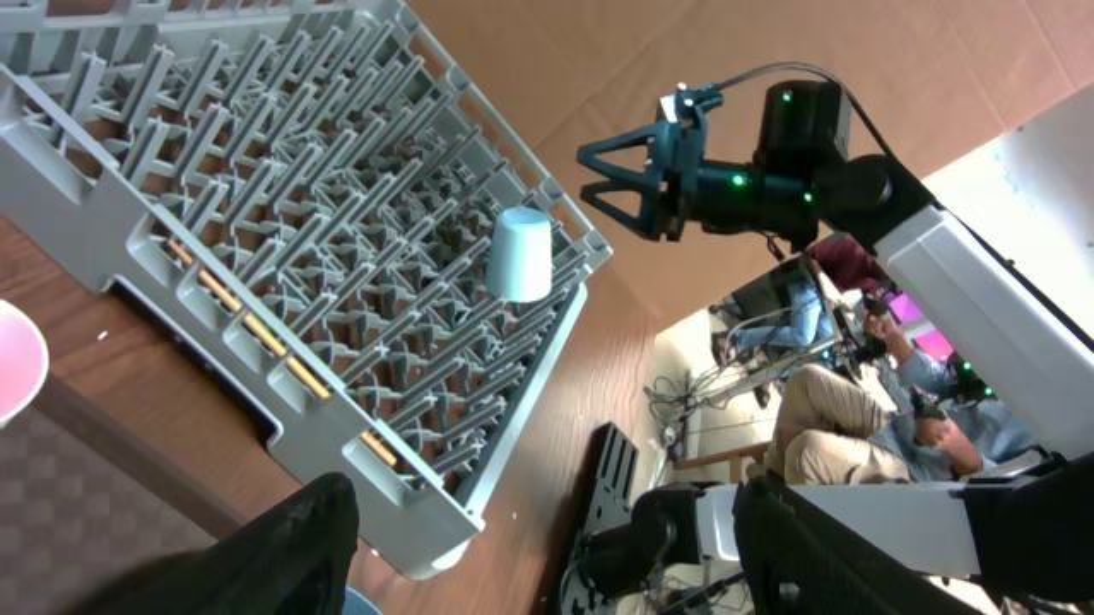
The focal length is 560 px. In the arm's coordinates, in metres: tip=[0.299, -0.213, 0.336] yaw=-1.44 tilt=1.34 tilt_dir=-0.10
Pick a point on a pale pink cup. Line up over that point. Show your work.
Pale pink cup: pixel (24, 356)
Where the gripper would land: below the image
Gap right in the image ≈ -0.103 m
Gap up in the image ≈ 0.125 m
Image right, in the arm's axes = (cos(yaw), sin(yaw)) = (cos(-1.44), sin(-1.44)) = (0.130, -0.991)
Image up, in the arm's axes = (-sin(yaw), cos(yaw)) = (0.991, 0.130)
Move = gap right * image right + gap up * image up = -0.103 * (0.130, -0.991) + 0.125 * (0.991, 0.130) = (0.110, 0.118) m
New position = tip + move = (0.299, -0.213) + (0.110, 0.118) = (0.409, -0.095) m
Distance to move = sqrt(0.110^2 + 0.118^2) = 0.161 m
Lined up before moving (within 0.02 m)? 0.161 >= 0.02, so no
